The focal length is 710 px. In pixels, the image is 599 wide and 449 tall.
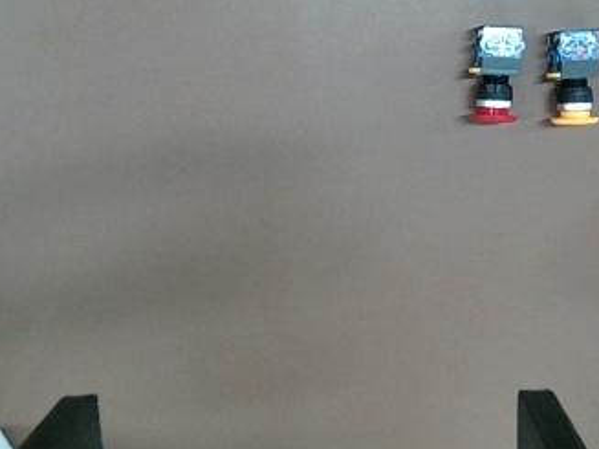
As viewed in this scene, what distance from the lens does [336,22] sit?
55.8 centimetres

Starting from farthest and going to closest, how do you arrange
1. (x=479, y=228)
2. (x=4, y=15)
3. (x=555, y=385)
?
1. (x=555, y=385)
2. (x=479, y=228)
3. (x=4, y=15)

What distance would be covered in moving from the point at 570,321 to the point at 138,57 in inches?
17.16

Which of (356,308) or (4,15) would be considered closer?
(4,15)

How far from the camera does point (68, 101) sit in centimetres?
57.3

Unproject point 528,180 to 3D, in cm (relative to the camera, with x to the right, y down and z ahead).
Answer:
(19.6, -3.7, 59.4)

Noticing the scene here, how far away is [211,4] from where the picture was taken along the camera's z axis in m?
0.554

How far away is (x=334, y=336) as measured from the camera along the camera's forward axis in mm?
628

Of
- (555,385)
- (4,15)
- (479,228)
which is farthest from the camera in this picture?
(555,385)

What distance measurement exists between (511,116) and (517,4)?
93 millimetres

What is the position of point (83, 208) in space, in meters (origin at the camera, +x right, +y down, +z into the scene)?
(-0.175, -0.015, 0.596)

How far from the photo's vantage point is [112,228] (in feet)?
1.970

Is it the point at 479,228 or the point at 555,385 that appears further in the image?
the point at 555,385

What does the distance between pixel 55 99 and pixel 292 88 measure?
188mm

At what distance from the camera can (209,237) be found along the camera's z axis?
1.981 ft

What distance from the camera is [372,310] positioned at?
623 millimetres

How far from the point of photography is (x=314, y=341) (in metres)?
0.630

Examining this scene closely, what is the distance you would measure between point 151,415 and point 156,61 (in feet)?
0.999

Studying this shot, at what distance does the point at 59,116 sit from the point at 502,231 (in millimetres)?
380

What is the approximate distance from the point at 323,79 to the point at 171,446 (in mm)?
346

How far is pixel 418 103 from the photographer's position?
0.576m

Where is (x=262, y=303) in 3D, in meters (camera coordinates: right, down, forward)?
(-0.030, 0.066, 0.620)

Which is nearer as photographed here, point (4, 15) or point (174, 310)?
point (4, 15)
